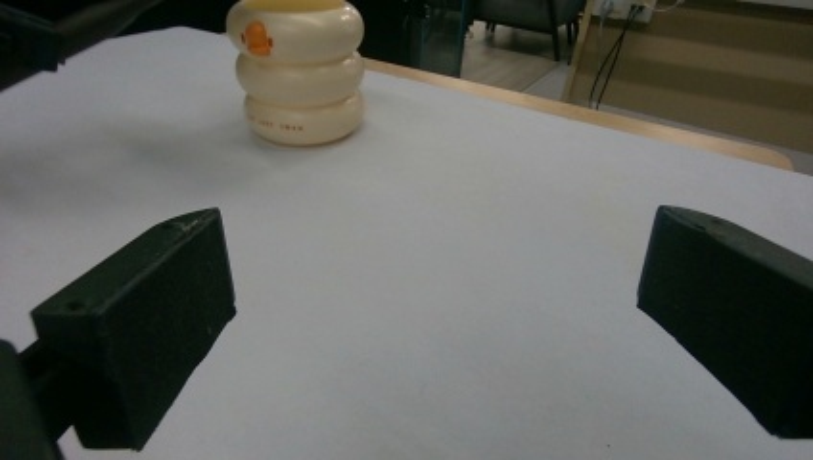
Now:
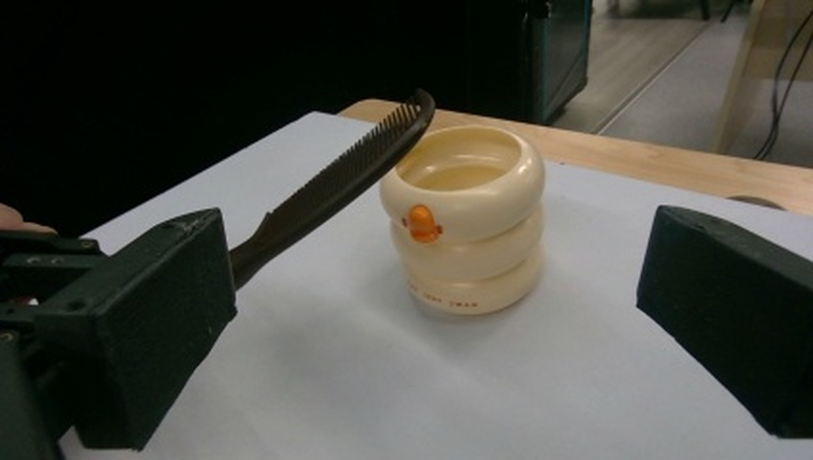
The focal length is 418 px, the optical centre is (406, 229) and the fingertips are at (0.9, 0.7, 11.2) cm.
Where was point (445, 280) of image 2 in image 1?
[277, 106]
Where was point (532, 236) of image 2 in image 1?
[352, 77]
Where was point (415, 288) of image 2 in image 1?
[252, 118]
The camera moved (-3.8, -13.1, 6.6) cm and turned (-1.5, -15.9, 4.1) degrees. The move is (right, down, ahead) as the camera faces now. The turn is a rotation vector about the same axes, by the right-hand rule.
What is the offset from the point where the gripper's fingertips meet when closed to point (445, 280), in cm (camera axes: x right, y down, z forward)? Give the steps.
In image 1: (277, 106)
Lens distortion: small
Without the rotation = (277, 106) rotated by (1.5, 15.9, -4.1) degrees = (388, 105)
Disparity in y = 105 - 280 = -175 px
Pixels from centre = 105 - 229 = -124 px
Depth = (focal length * move down - pixels from centre * move ahead) / disparity = (418 * (-13.1) - (-124) * 6.6) / (-175) = (-5475.8 - (-818.4)) / (-175) = -4657.4 / (-175) = 26.6 cm
Right of the camera = (x - centre x) * depth / focal length = (445 - 406) * 26.6 / 418 = 2.5 cm
Down from the camera = (y - centre y) * depth / focal length = (280 - 229) * 26.6 / 418 = 3.2 cm
From the fingertips = (right, down, depth) - fingertips = (2.5, 3.2, 26.6) - (0.9, 0.7, 11.2) = (1.6, 2.5, 15.4) cm
Between the fingers? no
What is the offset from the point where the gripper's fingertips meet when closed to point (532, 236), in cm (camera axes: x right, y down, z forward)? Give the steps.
In image 1: (352, 77)
Lens distortion: small
Without the rotation = (352, 77) rotated by (1.5, 15.9, -4.1) degrees = (457, 65)
Disparity in y = 65 - 236 = -171 px
Pixels from centre = 65 - 229 = -164 px
Depth = (focal length * move down - pixels from centre * move ahead) / disparity = (418 * (-13.1) - (-164) * 6.6) / (-171) = (-5475.8 - (-1082.4)) / (-171) = -4393.4 / (-171) = 25.7 cm
Right of the camera = (x - centre x) * depth / focal length = (532 - 406) * 25.7 / 418 = 7.7 cm
Down from the camera = (y - centre y) * depth / focal length = (236 - 229) * 25.7 / 418 = 0.4 cm
From the fingertips = (right, down, depth) - fingertips = (7.7, 0.4, 25.7) - (0.9, 0.7, 11.2) = (6.8, -0.3, 14.5) cm
Between the fingers? no
